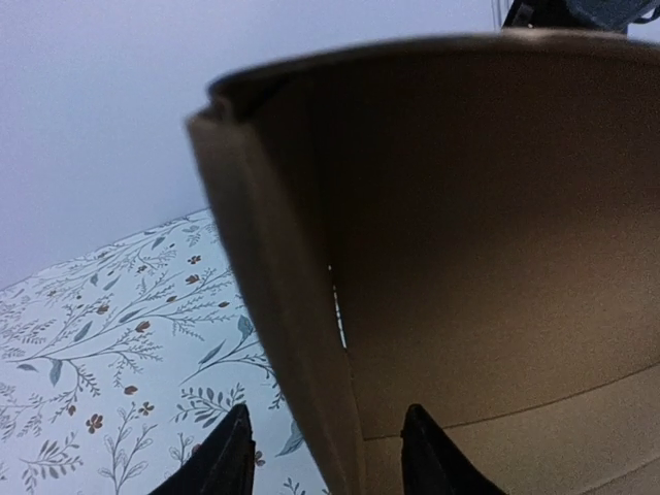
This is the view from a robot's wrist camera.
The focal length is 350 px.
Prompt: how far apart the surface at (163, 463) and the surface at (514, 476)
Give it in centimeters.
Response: Just about 19.6 centimeters.

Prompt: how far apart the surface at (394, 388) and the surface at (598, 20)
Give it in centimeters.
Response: Just about 16.4 centimeters.

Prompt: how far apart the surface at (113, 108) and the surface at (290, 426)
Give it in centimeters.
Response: Just about 43.3 centimeters.

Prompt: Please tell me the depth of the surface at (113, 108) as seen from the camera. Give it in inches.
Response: 15.1 inches.

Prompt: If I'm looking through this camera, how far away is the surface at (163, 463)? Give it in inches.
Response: Estimated at 6.6 inches.

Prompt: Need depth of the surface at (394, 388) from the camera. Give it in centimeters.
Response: About 14.2 centimeters from the camera.

